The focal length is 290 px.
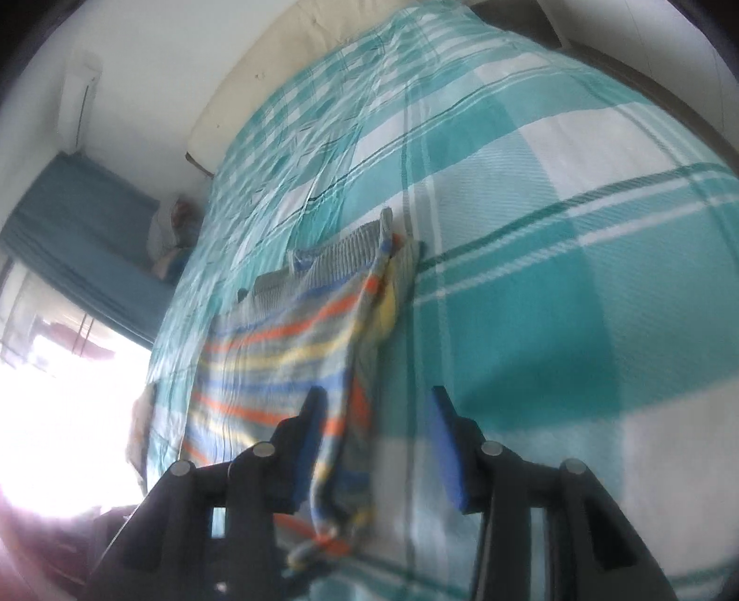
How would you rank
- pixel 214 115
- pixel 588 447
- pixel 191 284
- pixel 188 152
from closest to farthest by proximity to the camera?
pixel 588 447
pixel 191 284
pixel 214 115
pixel 188 152

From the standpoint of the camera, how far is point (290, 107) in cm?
106.9

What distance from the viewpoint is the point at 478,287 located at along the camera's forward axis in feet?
0.45

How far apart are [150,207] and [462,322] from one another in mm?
2907

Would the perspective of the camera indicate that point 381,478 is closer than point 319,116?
Yes

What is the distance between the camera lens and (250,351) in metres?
0.29

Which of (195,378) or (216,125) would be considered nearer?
(195,378)

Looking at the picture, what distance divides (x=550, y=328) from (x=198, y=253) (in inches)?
62.72

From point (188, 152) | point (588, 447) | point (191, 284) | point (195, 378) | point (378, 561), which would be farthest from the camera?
point (188, 152)

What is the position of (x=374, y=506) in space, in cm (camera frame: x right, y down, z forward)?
(0.2, 10.8, 12.4)

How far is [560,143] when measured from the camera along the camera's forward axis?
12.4 cm

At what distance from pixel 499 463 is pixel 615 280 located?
8.6cm

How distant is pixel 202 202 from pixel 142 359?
4.879ft

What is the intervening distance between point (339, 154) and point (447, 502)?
1.366 feet

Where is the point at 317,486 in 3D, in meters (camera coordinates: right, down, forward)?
(-0.027, 0.094, 0.124)

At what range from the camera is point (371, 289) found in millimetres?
163

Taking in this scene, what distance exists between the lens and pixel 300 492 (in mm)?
69

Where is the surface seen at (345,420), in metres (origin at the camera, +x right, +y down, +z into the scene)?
(-0.012, 0.061, 0.139)

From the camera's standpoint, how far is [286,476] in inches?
2.67

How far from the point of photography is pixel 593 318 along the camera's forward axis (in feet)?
0.29

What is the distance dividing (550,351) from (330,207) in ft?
0.85

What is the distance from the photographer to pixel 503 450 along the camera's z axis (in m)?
0.07

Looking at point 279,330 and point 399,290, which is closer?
point 399,290
